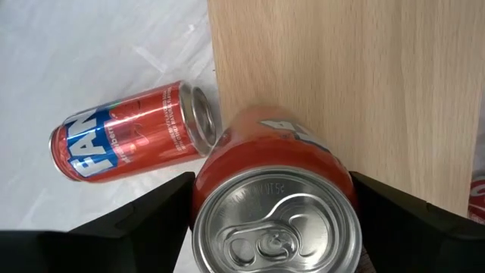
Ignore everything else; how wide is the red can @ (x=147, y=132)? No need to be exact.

0.06 m

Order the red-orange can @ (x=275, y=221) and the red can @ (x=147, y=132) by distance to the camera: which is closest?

The red-orange can

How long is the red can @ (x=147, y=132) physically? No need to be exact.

0.13 m

